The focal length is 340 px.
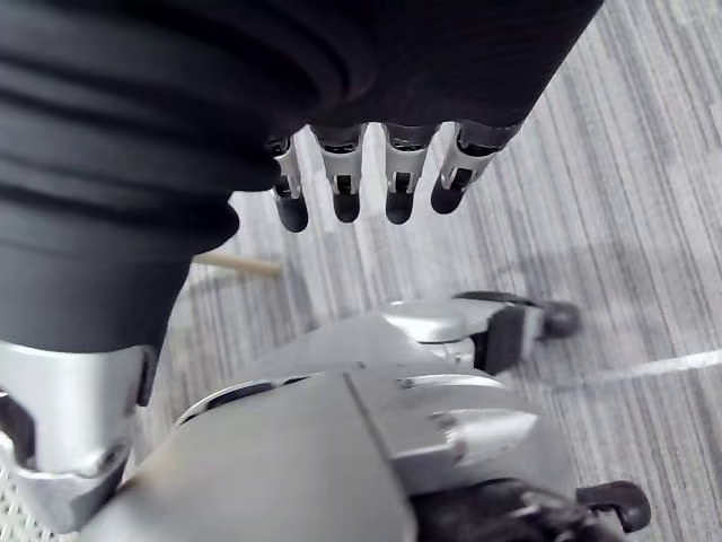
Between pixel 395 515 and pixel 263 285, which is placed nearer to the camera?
pixel 395 515

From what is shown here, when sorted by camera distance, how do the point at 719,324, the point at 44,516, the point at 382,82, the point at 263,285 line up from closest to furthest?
the point at 382,82 → the point at 44,516 → the point at 719,324 → the point at 263,285

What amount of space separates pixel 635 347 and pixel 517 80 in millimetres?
591

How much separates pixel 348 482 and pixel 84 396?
0.060 m

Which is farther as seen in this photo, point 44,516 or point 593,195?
point 593,195

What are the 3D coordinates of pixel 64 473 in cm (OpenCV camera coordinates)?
(-6.4, 4.2, 7.6)

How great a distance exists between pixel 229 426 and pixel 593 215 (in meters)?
0.623

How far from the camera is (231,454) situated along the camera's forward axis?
0.093 metres

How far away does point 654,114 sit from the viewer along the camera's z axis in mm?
520

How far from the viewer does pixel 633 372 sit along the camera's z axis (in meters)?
0.493

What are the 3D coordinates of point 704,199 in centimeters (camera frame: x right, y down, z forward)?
(51.2, -12.3, 48.3)

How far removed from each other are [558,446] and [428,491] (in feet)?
0.200

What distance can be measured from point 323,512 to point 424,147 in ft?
0.403

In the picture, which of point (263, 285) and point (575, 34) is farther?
point (263, 285)

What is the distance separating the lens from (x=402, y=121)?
0.250 feet

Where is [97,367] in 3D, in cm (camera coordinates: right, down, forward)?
(-4.9, 1.6, 6.7)

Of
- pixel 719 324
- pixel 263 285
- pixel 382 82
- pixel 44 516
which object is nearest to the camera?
pixel 382 82

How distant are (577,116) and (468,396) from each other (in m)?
0.646

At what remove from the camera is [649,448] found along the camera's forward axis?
474mm

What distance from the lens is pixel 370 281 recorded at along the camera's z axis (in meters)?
0.673

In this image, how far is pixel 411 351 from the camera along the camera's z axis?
20.1 cm

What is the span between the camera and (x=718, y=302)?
1.522ft

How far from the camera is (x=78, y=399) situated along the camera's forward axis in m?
0.069
